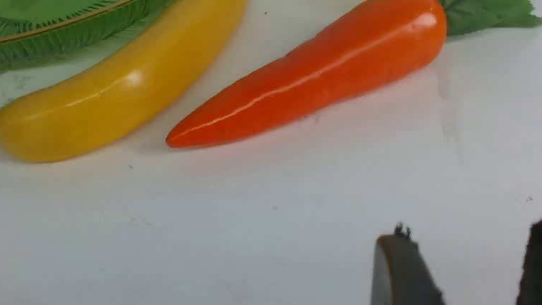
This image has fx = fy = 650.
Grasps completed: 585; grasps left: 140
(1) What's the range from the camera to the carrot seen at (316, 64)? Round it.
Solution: 30 cm or so.
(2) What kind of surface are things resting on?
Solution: A plain white surface
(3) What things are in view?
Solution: There is a toy carrot with green leaves, a yellow toy banana, part of a green patterned dish, and dark gripper fingers.
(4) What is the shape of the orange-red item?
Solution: It is long and tapers to a rounded point at one end.
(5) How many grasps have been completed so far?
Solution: 585 grasps have been completed.
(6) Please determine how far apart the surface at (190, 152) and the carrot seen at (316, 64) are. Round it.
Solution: About 7 cm, straight-line.
